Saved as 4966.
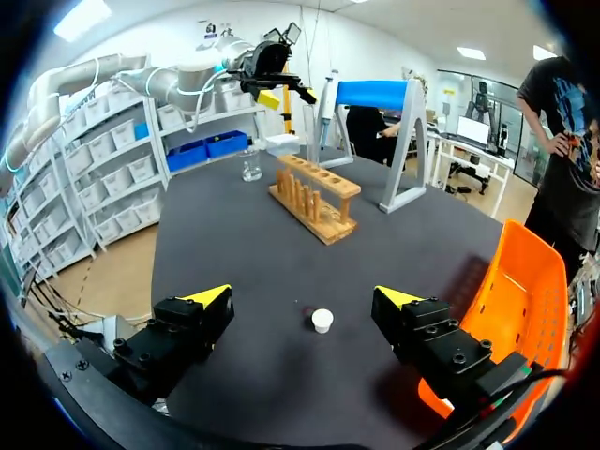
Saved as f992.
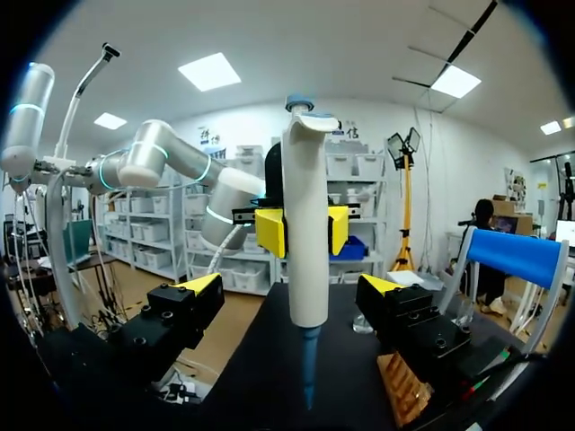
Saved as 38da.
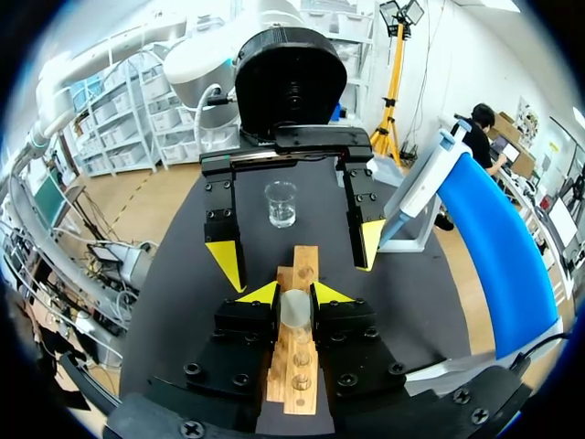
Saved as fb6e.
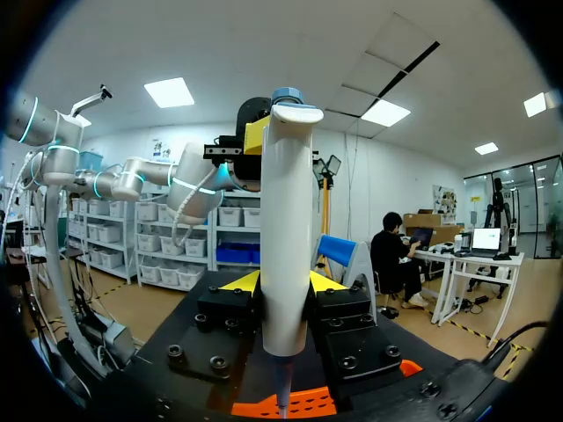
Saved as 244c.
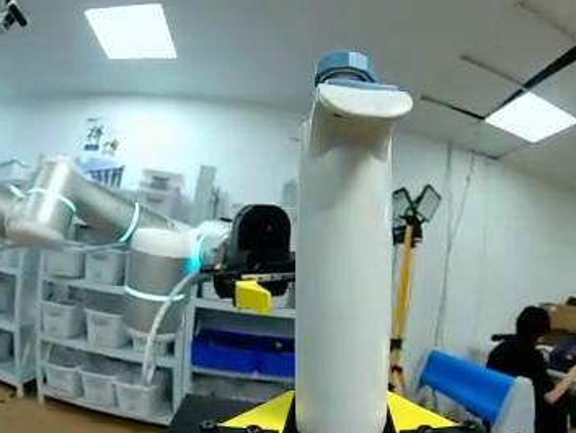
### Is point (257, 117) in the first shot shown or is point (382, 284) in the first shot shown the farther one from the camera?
Point (257, 117) in the first shot shown is deeper.

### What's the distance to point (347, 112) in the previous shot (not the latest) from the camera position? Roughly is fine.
Looks like 238 centimeters.

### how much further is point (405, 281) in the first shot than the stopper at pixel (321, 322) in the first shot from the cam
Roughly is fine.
Close to 6 centimeters.

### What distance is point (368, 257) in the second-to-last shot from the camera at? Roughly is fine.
It's about 41 centimeters away.

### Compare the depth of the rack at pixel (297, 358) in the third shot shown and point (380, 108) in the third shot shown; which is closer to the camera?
The nearer one is the rack at pixel (297, 358) in the third shot shown.

